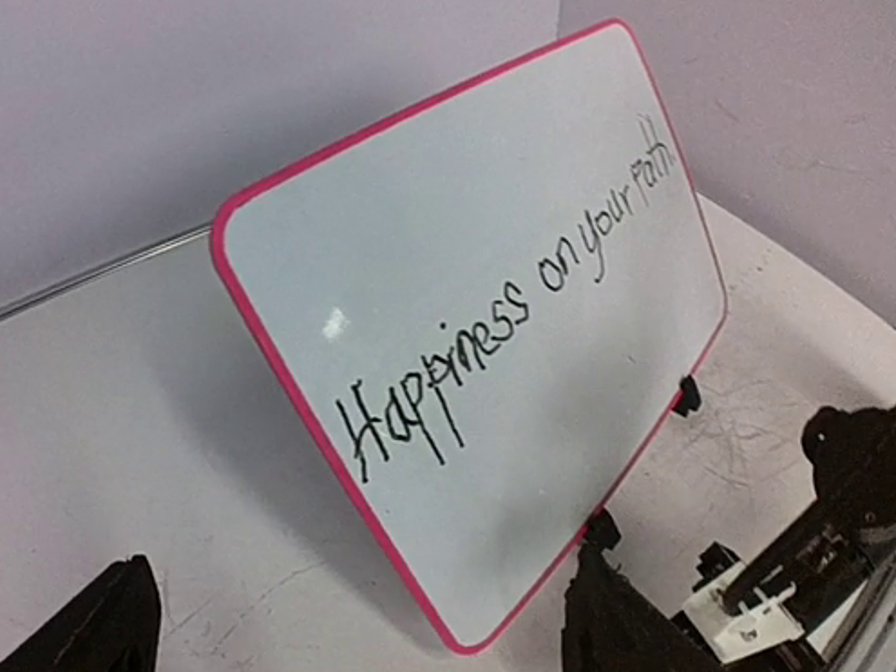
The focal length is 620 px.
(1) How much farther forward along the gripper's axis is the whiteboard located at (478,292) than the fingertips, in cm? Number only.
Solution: 24.2
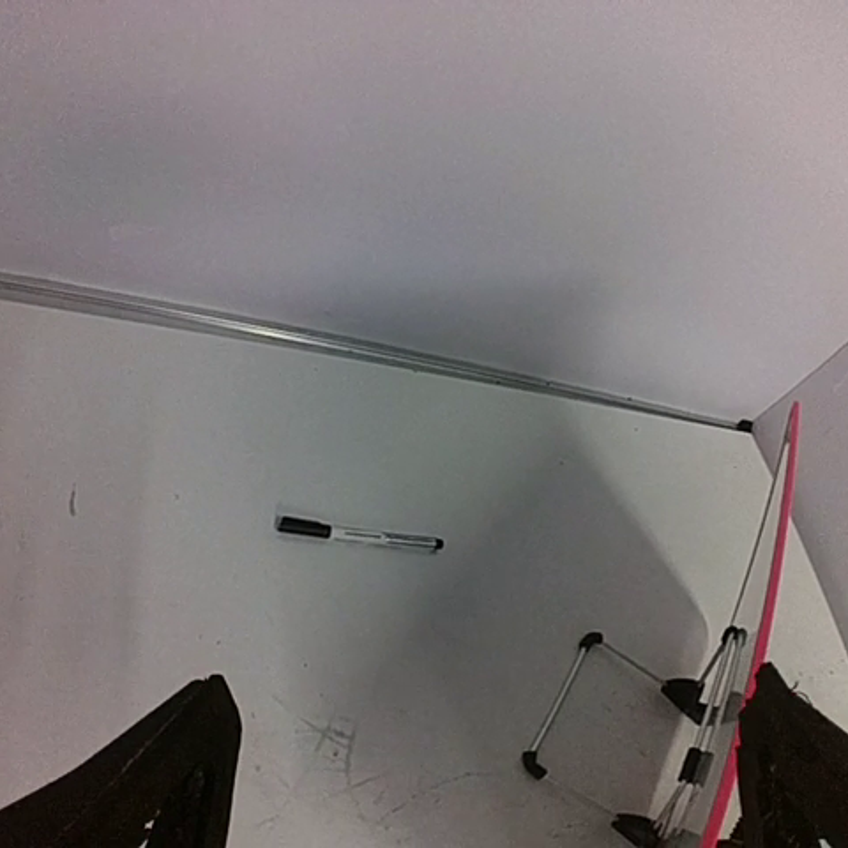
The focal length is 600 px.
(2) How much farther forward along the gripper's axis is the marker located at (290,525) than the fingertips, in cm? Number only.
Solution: 30.3
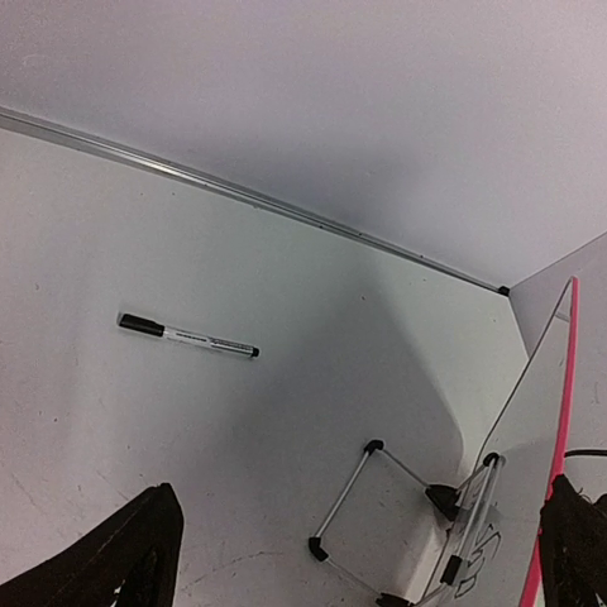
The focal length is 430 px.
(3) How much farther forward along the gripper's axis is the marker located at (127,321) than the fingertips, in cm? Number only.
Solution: 23.7
